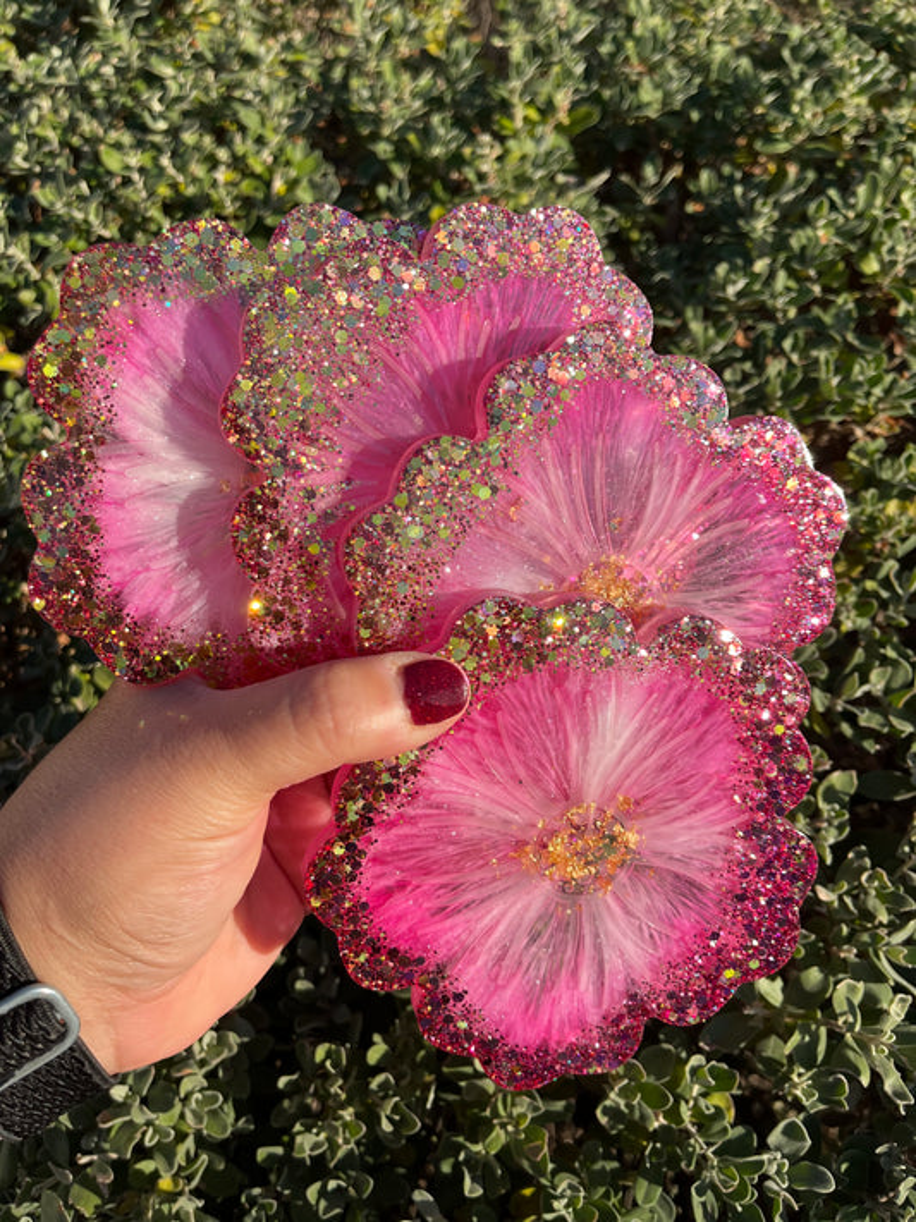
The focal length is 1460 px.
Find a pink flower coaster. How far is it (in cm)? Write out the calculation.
Location: (578, 841)
Endpoints: (385, 989), (798, 669)
Apparent size = sqrt((798 - 385)^2 + (989 - 669)^2) = 522 px
Real size: about 10.3 cm
Distance = focal length * real size / apparent size = 1460 * 10.3 / 522 = 28.8 cm
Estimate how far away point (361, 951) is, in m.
0.292
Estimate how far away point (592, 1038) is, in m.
0.307
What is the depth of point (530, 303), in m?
0.292
